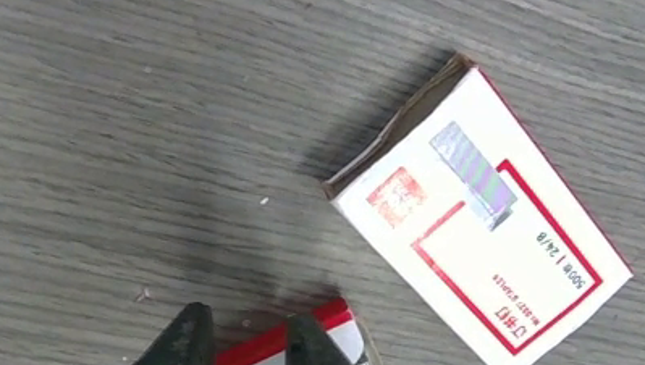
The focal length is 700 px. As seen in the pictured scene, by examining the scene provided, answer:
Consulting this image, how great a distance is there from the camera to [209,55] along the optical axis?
137 millimetres

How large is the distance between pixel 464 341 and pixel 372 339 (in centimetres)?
2.2

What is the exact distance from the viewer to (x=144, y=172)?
0.14 meters

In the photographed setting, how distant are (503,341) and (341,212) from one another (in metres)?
0.05

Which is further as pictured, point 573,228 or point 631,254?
point 631,254

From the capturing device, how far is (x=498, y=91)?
15.6 centimetres

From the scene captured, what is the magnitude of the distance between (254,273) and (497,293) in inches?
2.14

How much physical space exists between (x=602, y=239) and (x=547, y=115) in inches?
1.20

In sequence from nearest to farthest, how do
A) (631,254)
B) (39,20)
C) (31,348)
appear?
(39,20)
(31,348)
(631,254)

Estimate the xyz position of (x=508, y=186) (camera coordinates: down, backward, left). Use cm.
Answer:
(0.1, -15.0, -3.8)

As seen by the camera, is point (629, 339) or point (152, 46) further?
point (629, 339)

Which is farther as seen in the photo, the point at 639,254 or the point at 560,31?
the point at 639,254

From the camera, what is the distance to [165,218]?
0.479 feet

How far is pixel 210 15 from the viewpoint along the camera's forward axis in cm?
13.5

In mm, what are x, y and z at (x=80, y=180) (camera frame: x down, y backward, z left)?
(-1, -139, 49)

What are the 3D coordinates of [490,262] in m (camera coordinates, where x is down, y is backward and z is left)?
(0.018, -0.156, -0.036)

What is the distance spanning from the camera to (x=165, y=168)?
142 mm

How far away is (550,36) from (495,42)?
12 millimetres

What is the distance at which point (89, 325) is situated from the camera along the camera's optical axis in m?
0.15

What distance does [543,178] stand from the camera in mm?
152

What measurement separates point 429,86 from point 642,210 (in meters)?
0.07

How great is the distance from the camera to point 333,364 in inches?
4.20

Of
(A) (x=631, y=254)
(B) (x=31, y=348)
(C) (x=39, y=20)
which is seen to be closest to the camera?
(C) (x=39, y=20)
